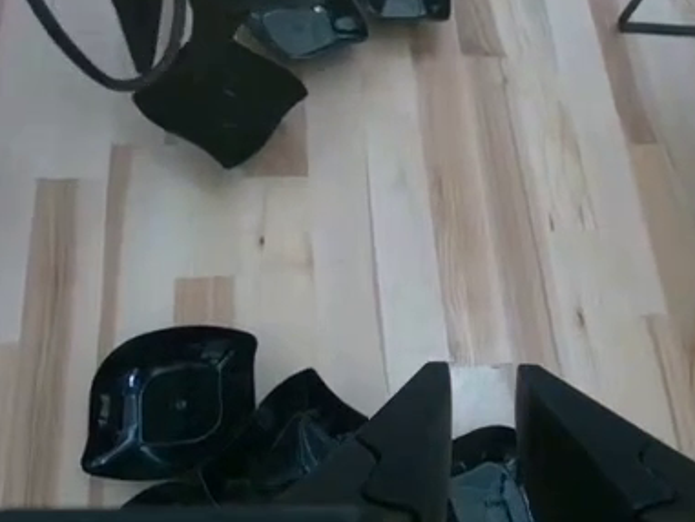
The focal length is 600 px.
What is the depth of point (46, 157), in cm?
40.1
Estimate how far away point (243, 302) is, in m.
0.39
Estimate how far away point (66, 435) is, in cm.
34.6
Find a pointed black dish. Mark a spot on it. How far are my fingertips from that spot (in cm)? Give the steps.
Where the fingertips would meet: at (484, 384), depth ~ 10.9 cm
Pointed black dish: at (174, 380), depth ~ 34.1 cm
Ahead = object depth - fingertip depth = 34.1 - 10.9 = 23.2 cm
Right of the fingertips ~ -15.6 cm
Down from the fingertips ~ 3.8 cm
Straight-line distance = sqrt(ahead**2 + right**2 + down**2) = sqrt(23.2**2 + (-15.6)**2 + 3.8**2) = 28.2 cm
